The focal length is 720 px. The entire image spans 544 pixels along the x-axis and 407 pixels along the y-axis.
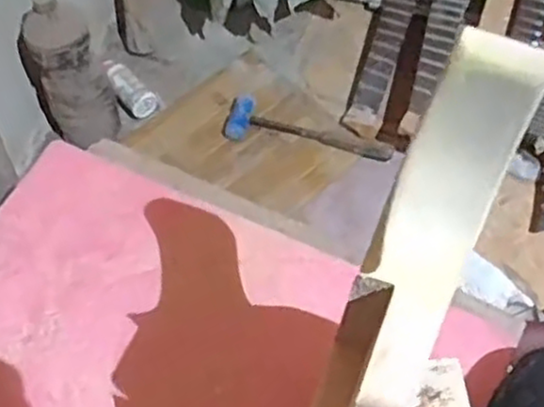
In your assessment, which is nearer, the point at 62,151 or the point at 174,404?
the point at 174,404

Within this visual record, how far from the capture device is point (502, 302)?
112.7cm

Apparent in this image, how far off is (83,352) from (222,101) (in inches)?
27.93

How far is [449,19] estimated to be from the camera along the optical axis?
4.337 feet

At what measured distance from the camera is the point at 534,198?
3.967 feet

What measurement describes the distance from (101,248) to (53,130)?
0.609 meters

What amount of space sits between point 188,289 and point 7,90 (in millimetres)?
647

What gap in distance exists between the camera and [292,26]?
1.463 metres

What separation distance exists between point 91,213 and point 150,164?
109mm

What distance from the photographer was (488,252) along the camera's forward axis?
1208mm

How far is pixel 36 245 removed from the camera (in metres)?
0.741

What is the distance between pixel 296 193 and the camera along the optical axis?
1302 mm

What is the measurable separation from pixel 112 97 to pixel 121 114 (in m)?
0.073

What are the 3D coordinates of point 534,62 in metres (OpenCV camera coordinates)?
(0.105, -0.056, 0.291)

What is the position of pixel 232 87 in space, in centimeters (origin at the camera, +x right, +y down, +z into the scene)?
(-7.1, -20.4, 131.1)

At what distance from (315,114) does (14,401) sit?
78.9 centimetres

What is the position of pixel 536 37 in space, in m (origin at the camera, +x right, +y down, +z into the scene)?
(0.470, -0.293, 1.295)

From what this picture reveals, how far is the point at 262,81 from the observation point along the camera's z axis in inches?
52.58

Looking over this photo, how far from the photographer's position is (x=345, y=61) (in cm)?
137.2
